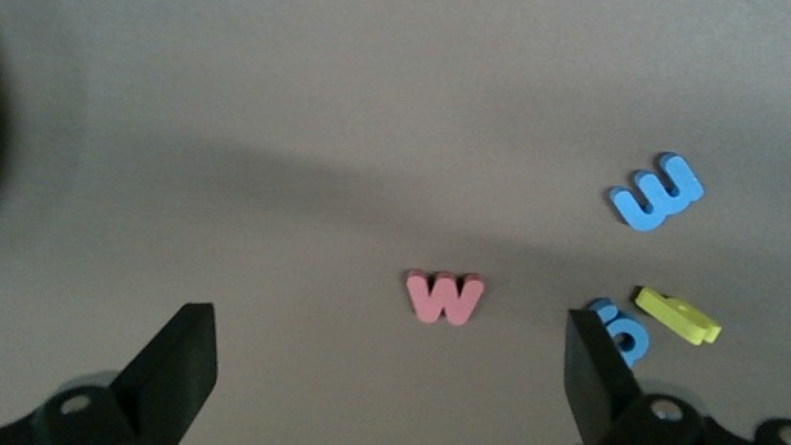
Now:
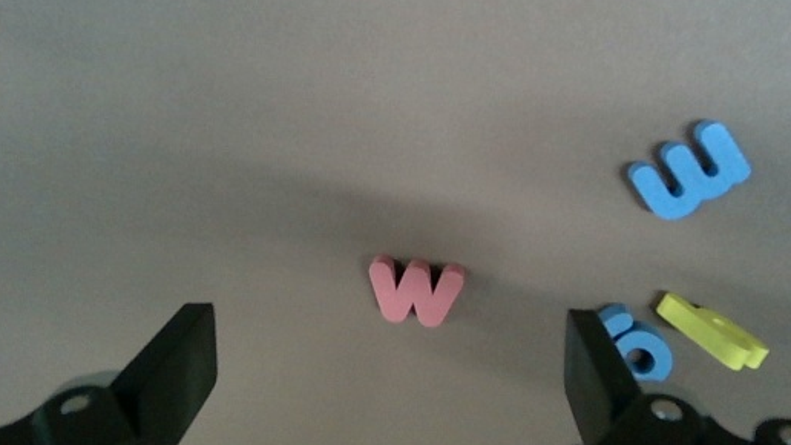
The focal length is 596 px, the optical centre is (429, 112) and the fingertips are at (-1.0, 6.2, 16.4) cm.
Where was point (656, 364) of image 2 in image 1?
[636, 344]
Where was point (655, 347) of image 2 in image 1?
[635, 330]
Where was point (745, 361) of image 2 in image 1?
[704, 337]
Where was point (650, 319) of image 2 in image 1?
[631, 309]
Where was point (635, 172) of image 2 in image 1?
[615, 195]
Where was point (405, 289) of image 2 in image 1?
[436, 296]
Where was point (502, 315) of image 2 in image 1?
[514, 312]
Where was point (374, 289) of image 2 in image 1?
[411, 297]
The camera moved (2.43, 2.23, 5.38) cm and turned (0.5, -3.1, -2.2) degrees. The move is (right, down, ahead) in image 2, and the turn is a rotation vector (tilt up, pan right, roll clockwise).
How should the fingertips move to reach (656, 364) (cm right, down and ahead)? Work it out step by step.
Same point in image 1: (636, 344)
Lens distortion: small
Without the rotation = (636, 344) rotated by (-0.5, 3.1, 2.2) degrees = (664, 363)
Disparity in x = 664 - 656 = 8 px, too small to triangulate
Depth ≈ 22.2 cm
Right of the camera ≈ 8.6 cm
Down from the camera ≈ 9.5 cm
Offset = (right, down, depth) - fingertips = (8.6, 9.5, 22.2) - (-1.0, 6.2, 16.4) = (9.6, 3.3, 5.8) cm
Between the fingers? no
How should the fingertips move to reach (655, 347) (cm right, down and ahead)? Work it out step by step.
Same point in image 1: (635, 330)
Lens distortion: small
Without the rotation = (635, 330) rotated by (-0.5, 3.1, 2.2) degrees = (664, 349)
Disparity in x = 664 - 655 = 9 px, too small to triangulate
Depth ≈ 22.1 cm
Right of the camera = (x - centre x) × depth / focal length = (655 - 429) × 22.1 / 596 = 8.4 cm
Down from the camera = (y - centre y) × depth / focal length = (347 - 112) × 22.1 / 596 = 8.7 cm
Offset = (right, down, depth) - fingertips = (8.4, 8.7, 22.1) - (-1.0, 6.2, 16.4) = (9.4, 2.5, 5.7) cm
Between the fingers? no
